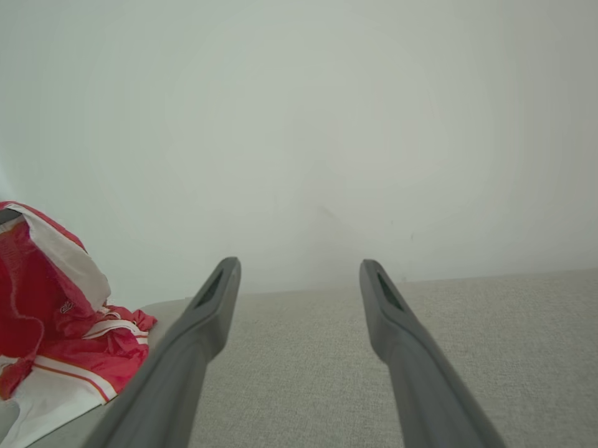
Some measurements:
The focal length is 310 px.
**How far does the spot at pixel x=75, y=66 lie from the point of view of this shot?**
Roughly 73.9 cm.

**What's the camera's distance to the spot at pixel x=7, y=182?**
Roughly 83.8 cm.

**In three-dimensional space, how far apart are the spot at pixel x=7, y=182 and the spot at pixel x=132, y=260?**
Roughly 38.8 cm.

**How far does the spot at pixel x=380, y=164 lie from the point of view of this shot?**
Roughly 57.8 cm.

**Which is the more distant of the spot at pixel x=515, y=46 and the spot at pixel x=132, y=260?**
The spot at pixel x=132, y=260.

**Tell which is farther away: the spot at pixel x=278, y=117 or the spot at pixel x=481, y=319.**
The spot at pixel x=278, y=117.

